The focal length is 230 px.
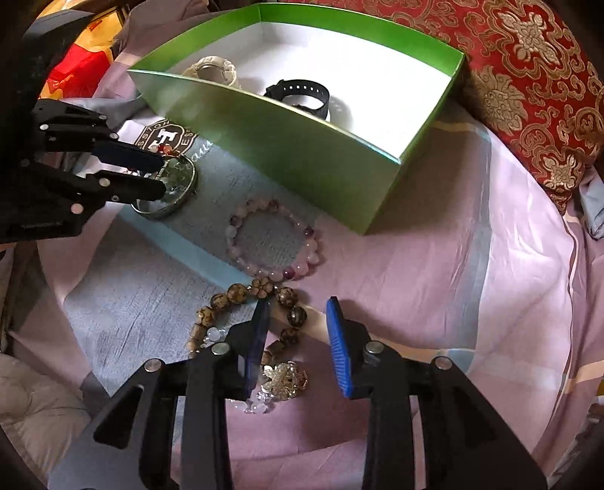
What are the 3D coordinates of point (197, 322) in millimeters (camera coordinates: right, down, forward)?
(-58, 44, 120)

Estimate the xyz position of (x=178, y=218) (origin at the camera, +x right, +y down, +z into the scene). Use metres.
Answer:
(-0.085, -0.019, 0.149)

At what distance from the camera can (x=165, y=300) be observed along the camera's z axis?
0.416ft

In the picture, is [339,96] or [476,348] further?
[339,96]

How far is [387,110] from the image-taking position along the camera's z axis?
0.567 feet

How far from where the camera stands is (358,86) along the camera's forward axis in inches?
7.34

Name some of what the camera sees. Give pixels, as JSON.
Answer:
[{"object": "brown bead bracelet", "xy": [245, 313]}, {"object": "green bangle", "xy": [171, 187]}]

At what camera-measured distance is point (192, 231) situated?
145 millimetres

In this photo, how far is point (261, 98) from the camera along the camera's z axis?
0.09 meters

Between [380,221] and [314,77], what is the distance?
174 mm

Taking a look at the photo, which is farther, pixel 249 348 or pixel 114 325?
pixel 114 325

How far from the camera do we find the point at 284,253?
0.450 ft

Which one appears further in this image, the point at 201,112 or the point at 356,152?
the point at 201,112

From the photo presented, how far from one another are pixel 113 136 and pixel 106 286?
11.2 centimetres

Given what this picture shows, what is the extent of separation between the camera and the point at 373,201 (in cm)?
10.2

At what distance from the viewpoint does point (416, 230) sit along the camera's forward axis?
5.30 inches

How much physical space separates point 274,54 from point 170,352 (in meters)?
0.33

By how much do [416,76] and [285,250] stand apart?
0.23 meters
